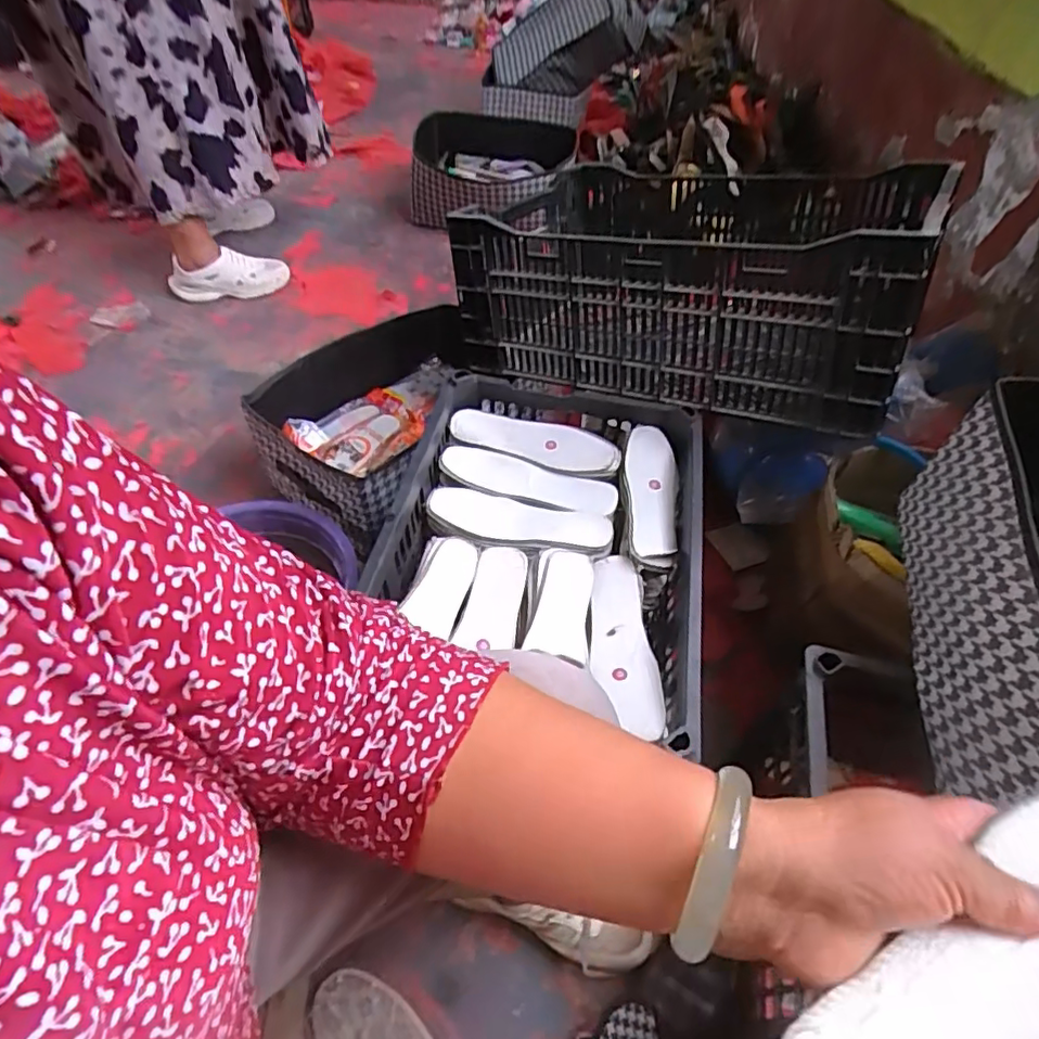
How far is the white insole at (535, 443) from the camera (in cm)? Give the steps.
Edges: (449, 424), (620, 461)
Physical size ≈ 23.5 cm
Apparent size = √((620 - 449)² + (461 - 424)²) = 175 px
Focal length ≈ 620 px
Depth = focal length × physical size / apparent size = 620 × 23.5 / 175 = 83.3 cm
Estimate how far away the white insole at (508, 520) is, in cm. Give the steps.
Edges: (425, 506), (612, 546)
Physical size ≈ 23.6 cm
Apparent size = √((612 - 425)² + (546 - 506)²) = 191 px
Depth = focal length × physical size / apparent size = 620 × 23.6 / 191 = 76.6 cm
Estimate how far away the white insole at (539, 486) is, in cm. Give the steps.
Edges: (439, 458), (617, 506)
Physical size ≈ 23.7 cm
Apparent size = √((617 - 439)² + (506 - 458)²) = 184 px
Depth = focal length × physical size / apparent size = 620 × 23.7 / 184 = 79.9 cm
